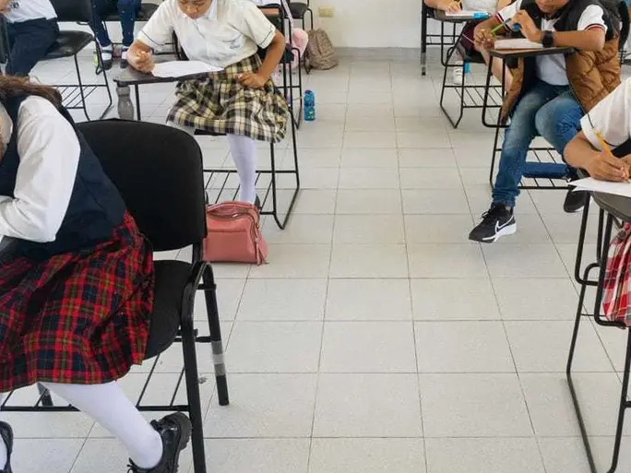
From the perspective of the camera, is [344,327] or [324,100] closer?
[344,327]

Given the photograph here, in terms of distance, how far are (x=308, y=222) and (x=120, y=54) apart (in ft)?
10.5

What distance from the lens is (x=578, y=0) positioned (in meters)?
2.98

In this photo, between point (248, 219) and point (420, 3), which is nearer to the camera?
point (248, 219)

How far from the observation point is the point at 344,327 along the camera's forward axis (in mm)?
2586

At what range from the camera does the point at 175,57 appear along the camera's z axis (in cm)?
327

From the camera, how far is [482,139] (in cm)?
444

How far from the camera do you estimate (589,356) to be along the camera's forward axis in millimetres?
2358

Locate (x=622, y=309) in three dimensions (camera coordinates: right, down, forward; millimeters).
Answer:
(693, 165, 1666)

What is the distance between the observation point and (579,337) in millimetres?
2453

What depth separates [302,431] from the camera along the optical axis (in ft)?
6.89

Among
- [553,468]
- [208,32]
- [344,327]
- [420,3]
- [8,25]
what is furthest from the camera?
[420,3]

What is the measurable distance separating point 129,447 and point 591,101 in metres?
2.18

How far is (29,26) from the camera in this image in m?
4.61

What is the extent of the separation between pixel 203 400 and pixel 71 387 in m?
0.64

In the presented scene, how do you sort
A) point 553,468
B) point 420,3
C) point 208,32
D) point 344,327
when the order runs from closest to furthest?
point 553,468, point 344,327, point 208,32, point 420,3

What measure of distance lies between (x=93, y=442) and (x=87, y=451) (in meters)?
0.04

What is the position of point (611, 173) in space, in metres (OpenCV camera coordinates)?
(0.68, -0.14, 1.69)

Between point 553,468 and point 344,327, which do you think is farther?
point 344,327

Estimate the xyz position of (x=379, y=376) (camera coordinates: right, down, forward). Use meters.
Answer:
(0.20, 0.43, 2.31)

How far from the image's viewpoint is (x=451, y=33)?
6.58m

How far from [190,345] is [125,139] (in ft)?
1.72

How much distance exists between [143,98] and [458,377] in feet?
12.6
